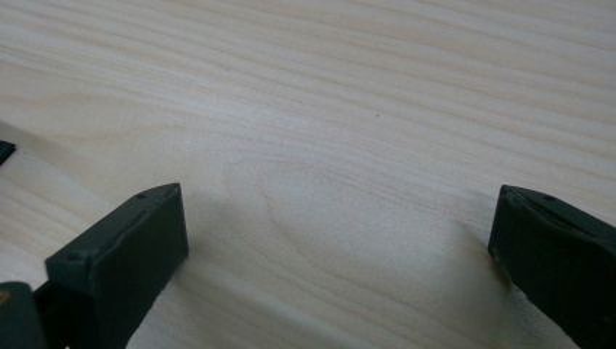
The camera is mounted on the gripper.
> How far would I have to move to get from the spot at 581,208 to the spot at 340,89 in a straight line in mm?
91 mm
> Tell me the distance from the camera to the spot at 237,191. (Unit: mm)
106 mm
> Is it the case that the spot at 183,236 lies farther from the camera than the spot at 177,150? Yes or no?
no
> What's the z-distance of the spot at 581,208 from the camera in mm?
101 mm
